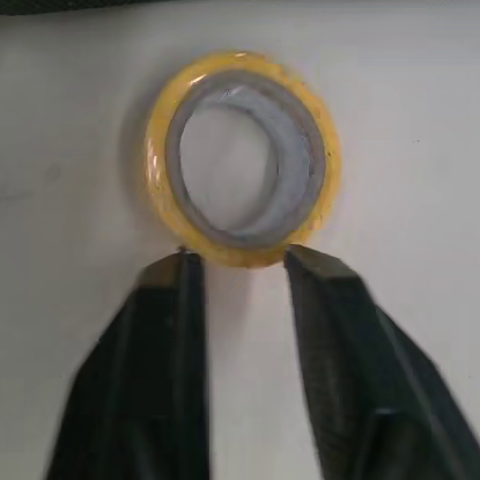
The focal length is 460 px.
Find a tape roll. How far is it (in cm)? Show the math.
Pixel: (244, 81)
Edge pixels: (166, 85), (311, 230)
Apparent size = sqrt((311 - 166)^2 + (230 - 85)^2) = 205 px
Real size: about 5.0 cm
Depth = focal length * real size / apparent size = 460 * 5.0 / 205 = 11.2 cm
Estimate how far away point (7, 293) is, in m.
0.103
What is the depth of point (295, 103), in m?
0.116
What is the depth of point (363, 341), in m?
0.065
